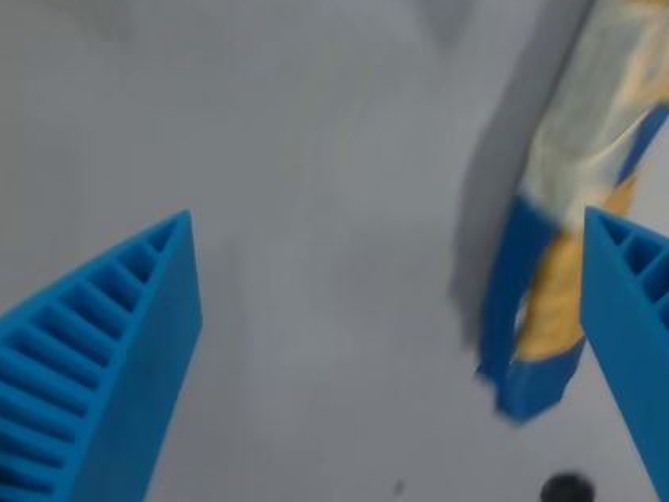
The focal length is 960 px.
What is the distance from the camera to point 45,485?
0.101 m

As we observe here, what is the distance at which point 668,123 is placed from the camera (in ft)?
0.873

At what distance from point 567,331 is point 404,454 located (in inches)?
3.34

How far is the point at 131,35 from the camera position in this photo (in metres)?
0.263

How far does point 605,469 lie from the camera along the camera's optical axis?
315 millimetres

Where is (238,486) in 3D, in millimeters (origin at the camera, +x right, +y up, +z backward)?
(-31, -78, -323)

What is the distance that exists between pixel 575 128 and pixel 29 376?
6.47 inches

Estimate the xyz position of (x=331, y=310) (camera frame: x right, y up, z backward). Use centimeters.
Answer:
(-0.1, -1.8, -29.5)

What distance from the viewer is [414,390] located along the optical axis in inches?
12.03

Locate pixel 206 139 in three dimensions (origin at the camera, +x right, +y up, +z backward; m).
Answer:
(-0.036, 0.031, -0.274)

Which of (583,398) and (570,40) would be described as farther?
(583,398)

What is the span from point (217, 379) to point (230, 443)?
0.024m

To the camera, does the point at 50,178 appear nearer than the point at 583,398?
Yes

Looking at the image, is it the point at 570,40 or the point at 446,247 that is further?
the point at 446,247

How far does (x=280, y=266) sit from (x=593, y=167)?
0.329 ft

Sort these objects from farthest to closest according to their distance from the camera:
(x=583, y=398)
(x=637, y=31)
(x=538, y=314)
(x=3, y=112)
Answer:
(x=583, y=398), (x=3, y=112), (x=538, y=314), (x=637, y=31)

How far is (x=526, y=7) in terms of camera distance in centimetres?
25.5

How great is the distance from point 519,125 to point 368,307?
7.2 cm

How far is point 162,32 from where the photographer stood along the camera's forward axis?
263 mm

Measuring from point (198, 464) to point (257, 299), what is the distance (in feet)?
0.210

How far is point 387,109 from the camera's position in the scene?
26.8 centimetres

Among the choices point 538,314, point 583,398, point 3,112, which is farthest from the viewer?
point 583,398

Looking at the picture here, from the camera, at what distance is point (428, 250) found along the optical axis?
0.936 feet
